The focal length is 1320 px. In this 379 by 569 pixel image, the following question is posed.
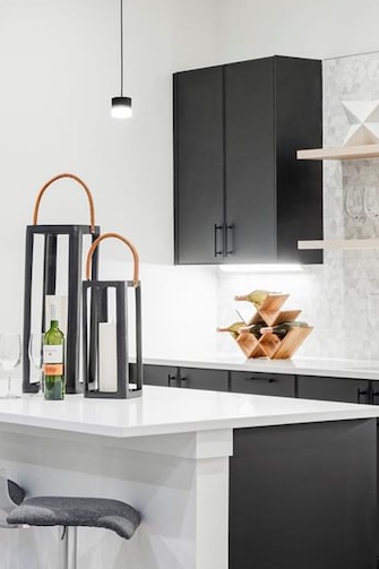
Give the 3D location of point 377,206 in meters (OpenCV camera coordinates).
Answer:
(0.90, -0.37, 6.31)

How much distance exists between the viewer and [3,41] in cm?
649

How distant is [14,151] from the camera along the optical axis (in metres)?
6.52

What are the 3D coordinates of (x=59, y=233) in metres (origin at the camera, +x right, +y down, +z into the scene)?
(-0.45, -0.17, 4.50)

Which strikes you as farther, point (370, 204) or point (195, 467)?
point (370, 204)

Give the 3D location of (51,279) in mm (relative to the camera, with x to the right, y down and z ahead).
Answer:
(-474, -16, 4510)

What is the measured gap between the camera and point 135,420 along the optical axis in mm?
3660

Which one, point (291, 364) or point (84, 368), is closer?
point (84, 368)

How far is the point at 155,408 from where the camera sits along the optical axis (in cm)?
401

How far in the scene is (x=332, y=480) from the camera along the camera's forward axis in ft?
13.5

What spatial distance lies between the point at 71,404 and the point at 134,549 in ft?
1.70

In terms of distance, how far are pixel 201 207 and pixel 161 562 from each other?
10.9ft

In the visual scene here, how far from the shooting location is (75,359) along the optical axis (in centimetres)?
444

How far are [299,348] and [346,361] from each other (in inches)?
15.0

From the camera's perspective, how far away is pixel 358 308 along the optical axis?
6.44 metres

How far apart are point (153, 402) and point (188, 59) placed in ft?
11.0

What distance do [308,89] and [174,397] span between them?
2.62m

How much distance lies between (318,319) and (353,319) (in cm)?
24

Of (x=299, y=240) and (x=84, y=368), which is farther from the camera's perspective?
(x=299, y=240)

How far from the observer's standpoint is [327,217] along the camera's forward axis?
6.58m

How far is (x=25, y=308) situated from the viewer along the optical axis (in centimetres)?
456
